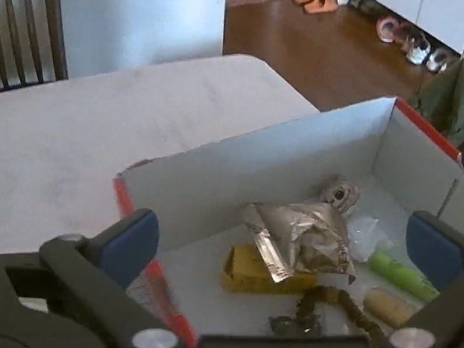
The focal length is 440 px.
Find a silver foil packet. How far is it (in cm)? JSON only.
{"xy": [295, 238], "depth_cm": 31.6}
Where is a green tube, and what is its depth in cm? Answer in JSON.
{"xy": [406, 278], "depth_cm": 36.1}
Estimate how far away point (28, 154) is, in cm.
43.8
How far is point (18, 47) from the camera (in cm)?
99.1
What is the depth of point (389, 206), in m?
0.45
